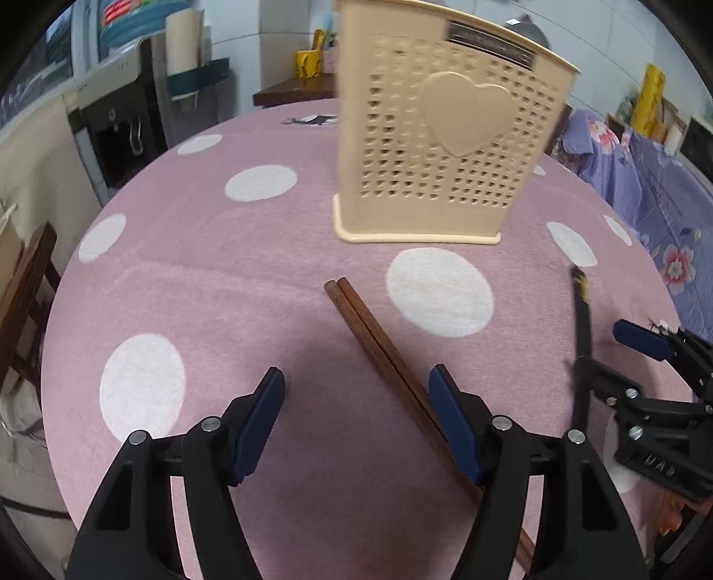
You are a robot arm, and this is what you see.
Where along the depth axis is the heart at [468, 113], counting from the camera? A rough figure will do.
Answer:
11 centimetres.
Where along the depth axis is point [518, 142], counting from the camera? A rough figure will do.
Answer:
12 centimetres.
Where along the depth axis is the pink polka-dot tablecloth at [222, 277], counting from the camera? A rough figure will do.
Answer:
16 centimetres.
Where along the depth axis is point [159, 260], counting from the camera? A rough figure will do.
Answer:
16 centimetres.
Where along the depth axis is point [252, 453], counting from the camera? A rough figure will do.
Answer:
7 centimetres.
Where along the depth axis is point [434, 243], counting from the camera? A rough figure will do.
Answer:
19 centimetres.
